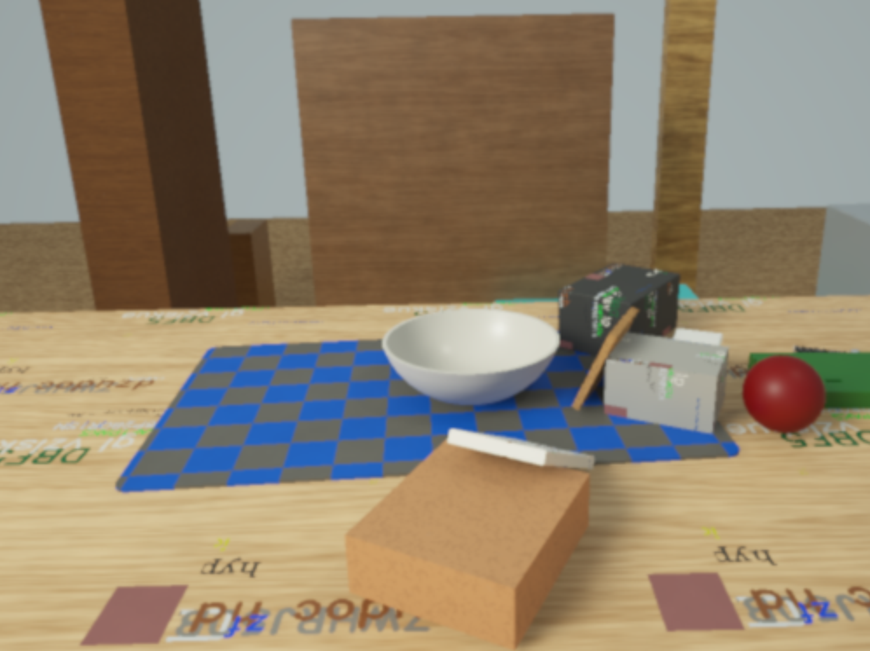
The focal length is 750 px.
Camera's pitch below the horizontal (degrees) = 20°
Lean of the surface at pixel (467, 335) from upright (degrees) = 36°
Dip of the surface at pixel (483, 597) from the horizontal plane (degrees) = 90°
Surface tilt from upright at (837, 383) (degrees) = 89°
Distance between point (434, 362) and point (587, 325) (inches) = 5.7 inches
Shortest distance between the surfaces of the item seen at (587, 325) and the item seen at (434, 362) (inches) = 1.8 inches
